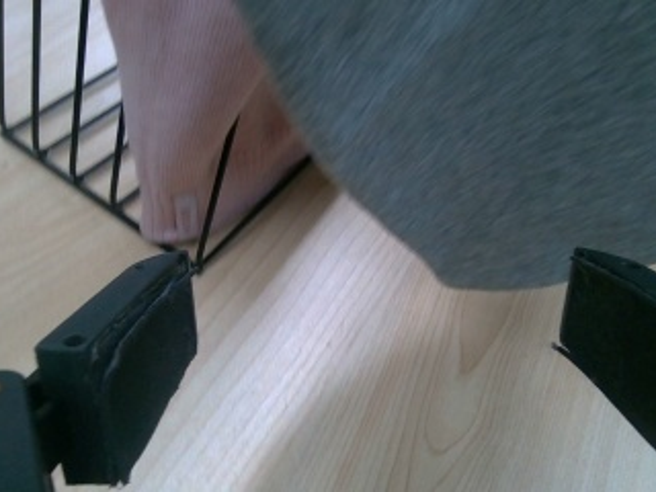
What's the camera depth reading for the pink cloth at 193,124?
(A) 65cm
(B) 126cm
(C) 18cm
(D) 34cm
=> C
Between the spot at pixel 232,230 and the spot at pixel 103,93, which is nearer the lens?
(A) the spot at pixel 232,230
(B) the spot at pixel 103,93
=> A
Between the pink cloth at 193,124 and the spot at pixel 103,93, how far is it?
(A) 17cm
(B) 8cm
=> A
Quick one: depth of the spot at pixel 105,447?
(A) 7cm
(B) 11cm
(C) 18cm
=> A
